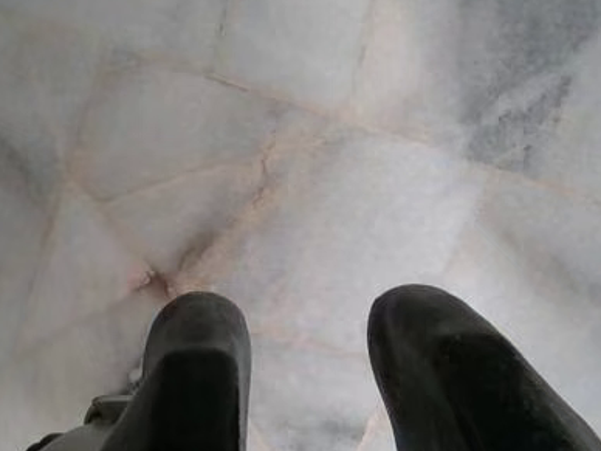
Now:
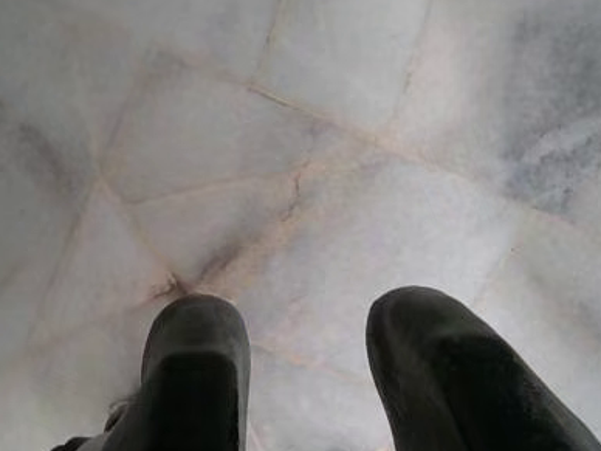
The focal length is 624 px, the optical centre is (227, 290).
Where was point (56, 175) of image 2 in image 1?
[25, 181]
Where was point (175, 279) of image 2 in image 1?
[154, 271]
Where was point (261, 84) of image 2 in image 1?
[218, 71]
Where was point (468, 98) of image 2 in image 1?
[422, 66]
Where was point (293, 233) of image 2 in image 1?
[265, 214]
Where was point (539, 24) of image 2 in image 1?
out of view
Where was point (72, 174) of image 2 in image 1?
[41, 178]
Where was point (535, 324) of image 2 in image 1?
[509, 280]
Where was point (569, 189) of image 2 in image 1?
[529, 146]
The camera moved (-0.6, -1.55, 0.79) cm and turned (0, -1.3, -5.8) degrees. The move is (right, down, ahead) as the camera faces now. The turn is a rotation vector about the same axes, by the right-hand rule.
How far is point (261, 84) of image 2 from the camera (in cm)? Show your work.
Match in image 1: (218, 71)
Lens distortion: small
Corrected for the turn = (218, 71) rotated by (0, 1.3, 5.8) degrees = (254, 72)
Parallax in y = 72 − 84 = -12 px
Pixels from centre = 72 − 290 = -218 px
Depth = (focal length × move down − pixels from centre × move ahead) ÷ parallax = (624 × (-1.55) − (-218) × 0.79) ÷ (-12) = (-967.2 − (-172.22)) ÷ (-12) = -794.98 ÷ (-12) = 66.2 cm
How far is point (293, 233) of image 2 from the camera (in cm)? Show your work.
Match in image 1: (265, 214)
Lens distortion: small
Corrected for the turn = (265, 214) rotated by (0, 1.3, 5.8) degrees = (287, 219)
Parallax in y = 219 − 233 = -14 px
Pixels from centre = 219 − 290 = -71 px
Depth = (focal length × move down − pixels from centre × move ahead) ÷ parallax = (624 × (-1.55) − (-71) × 0.79) ÷ (-14) = (-967.2 − (-56.09)) ÷ (-14) = -911.11 ÷ (-14) = 65.1 cm
